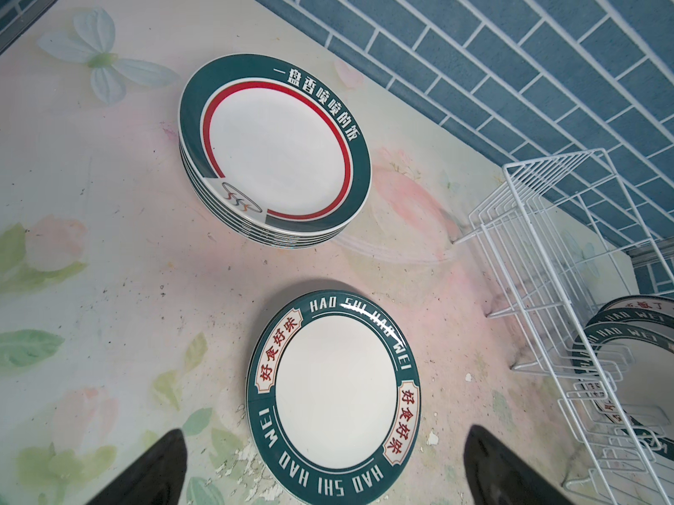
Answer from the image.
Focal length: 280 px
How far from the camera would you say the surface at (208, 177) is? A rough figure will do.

about 244 millimeters

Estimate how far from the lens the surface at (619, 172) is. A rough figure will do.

about 592 millimeters

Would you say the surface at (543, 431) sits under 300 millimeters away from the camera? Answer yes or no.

no

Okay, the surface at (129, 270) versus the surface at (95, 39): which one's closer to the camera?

the surface at (129, 270)

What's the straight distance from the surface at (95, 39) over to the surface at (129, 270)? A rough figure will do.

about 243 millimeters

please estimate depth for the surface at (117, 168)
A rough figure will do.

about 264 millimeters

